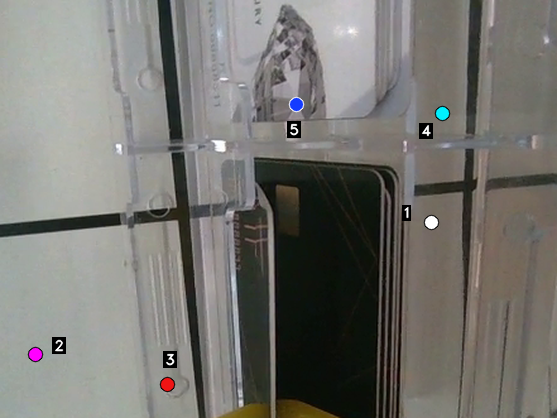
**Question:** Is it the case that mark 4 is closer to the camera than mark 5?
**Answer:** no

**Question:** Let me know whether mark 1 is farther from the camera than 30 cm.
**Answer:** no

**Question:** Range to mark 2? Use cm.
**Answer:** 15 cm

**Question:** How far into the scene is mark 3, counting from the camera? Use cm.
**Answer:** 16 cm

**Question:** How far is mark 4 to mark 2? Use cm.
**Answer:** 15 cm

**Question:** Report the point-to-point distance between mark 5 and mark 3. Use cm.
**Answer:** 11 cm

